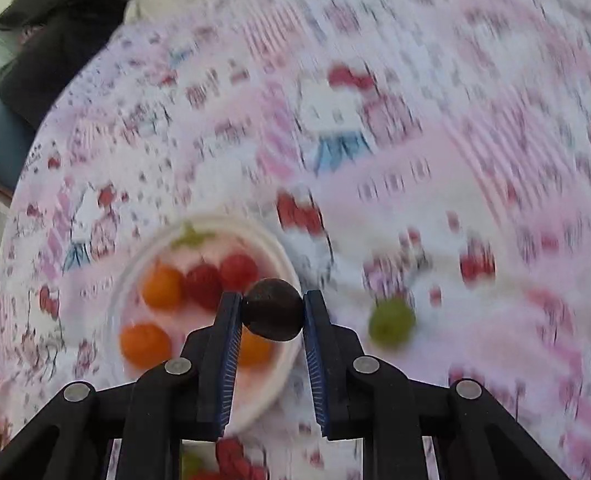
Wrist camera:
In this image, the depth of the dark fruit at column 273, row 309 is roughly 12 centimetres.
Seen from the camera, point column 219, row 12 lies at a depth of 53 centimetres.
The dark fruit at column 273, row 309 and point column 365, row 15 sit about 39 centimetres from each other.
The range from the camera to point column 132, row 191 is 37 centimetres.
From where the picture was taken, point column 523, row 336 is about 17 centimetres away.
